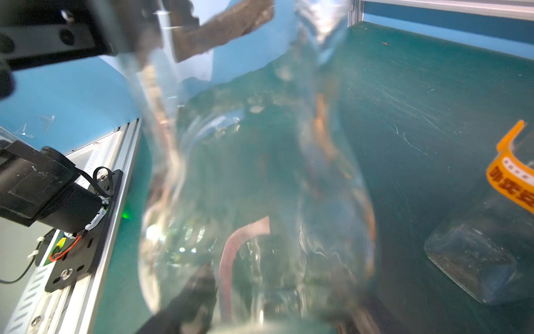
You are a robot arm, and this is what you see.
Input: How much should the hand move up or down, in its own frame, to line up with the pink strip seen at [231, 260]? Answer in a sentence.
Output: In the end effector's frame, the vertical correction needed to align with the pink strip seen at [231, 260] is 12 cm down.
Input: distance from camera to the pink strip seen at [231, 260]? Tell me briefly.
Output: About 23 cm.
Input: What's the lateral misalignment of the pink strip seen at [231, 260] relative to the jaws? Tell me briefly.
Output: For the pink strip seen at [231, 260]: 5 cm left.
